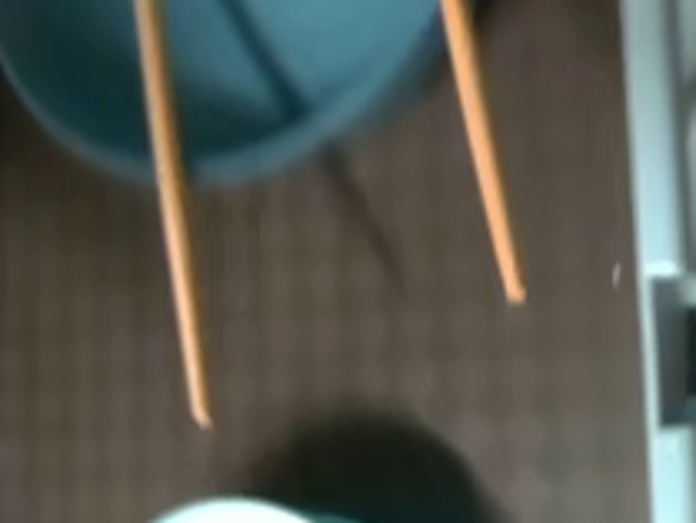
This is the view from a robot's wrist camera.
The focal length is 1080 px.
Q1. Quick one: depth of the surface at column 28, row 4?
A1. 405 mm

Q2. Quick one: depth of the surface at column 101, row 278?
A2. 425 mm

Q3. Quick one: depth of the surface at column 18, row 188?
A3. 453 mm

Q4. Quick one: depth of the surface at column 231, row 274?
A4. 392 mm

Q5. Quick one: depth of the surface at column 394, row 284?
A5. 355 mm

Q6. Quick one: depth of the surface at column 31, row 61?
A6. 394 mm

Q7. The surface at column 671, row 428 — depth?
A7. 203 mm

